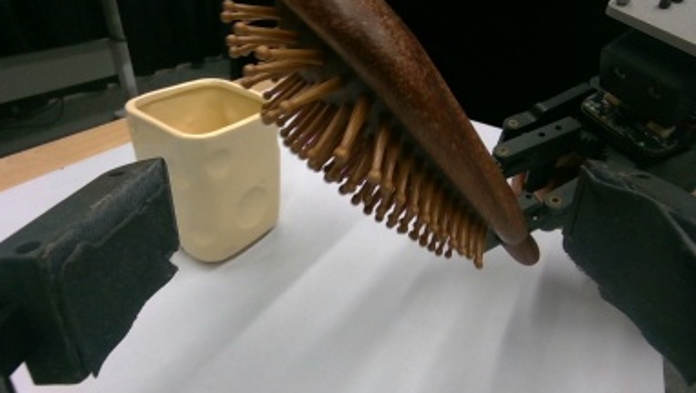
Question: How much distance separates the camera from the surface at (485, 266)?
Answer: Looks like 322mm.

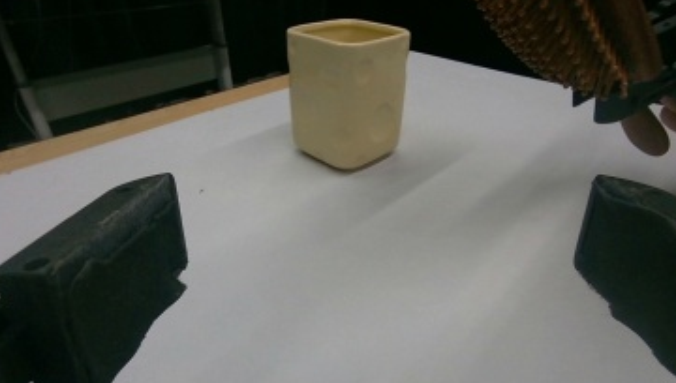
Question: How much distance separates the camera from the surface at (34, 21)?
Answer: Looks like 1654mm.

